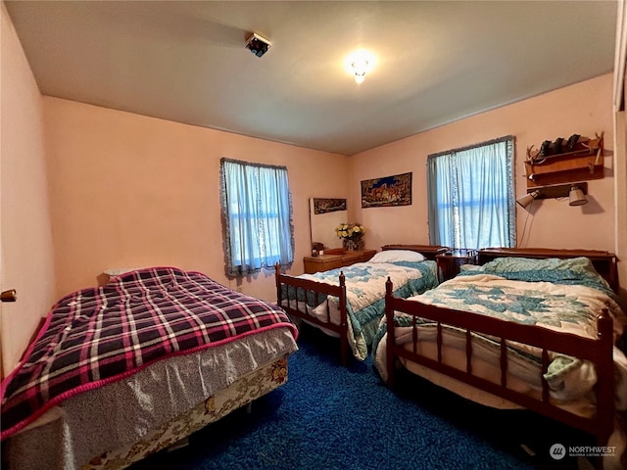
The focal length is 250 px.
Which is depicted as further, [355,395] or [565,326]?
[355,395]

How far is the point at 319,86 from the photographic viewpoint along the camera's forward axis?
2346mm

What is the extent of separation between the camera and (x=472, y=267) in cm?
269

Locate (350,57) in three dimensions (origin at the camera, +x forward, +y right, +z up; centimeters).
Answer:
(192, 28, 134)

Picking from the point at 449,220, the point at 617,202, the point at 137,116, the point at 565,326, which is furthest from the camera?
the point at 449,220

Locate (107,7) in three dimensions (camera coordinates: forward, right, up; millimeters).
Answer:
(1435, -1161, 1283)

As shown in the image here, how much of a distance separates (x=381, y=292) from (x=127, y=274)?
8.16 ft

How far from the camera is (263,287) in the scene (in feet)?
12.0

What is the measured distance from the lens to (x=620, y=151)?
2176mm

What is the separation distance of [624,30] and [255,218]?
11.2 ft

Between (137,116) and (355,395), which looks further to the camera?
(137,116)

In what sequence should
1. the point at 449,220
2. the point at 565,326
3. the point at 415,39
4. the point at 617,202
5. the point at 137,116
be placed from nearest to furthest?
the point at 565,326 → the point at 415,39 → the point at 617,202 → the point at 137,116 → the point at 449,220

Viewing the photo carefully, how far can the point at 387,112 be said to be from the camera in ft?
9.75

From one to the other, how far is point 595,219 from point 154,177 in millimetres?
4576

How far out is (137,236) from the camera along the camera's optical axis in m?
2.74

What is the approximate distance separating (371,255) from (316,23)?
3.41 meters

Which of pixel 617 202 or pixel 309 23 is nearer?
pixel 309 23

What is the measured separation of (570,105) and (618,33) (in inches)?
46.0

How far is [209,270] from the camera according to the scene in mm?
3205

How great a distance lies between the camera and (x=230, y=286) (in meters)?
3.37

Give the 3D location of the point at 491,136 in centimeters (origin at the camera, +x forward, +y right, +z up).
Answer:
(308, 215, 119)

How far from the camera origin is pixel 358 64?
196 cm

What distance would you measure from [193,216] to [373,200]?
288cm
